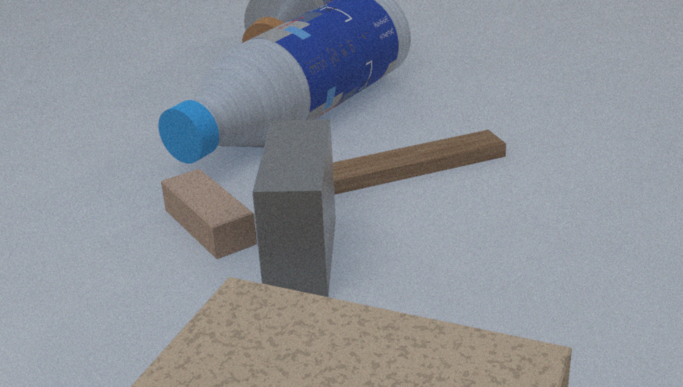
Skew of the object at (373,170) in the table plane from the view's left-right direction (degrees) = 21
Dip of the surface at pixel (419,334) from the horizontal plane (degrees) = 0
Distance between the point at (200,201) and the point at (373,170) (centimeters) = 9.3
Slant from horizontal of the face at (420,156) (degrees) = 0
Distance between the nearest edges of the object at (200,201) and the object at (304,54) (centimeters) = 0.8
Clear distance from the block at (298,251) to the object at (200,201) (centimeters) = 0.8
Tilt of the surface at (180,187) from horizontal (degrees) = 0
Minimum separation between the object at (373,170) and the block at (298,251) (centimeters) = 1.4
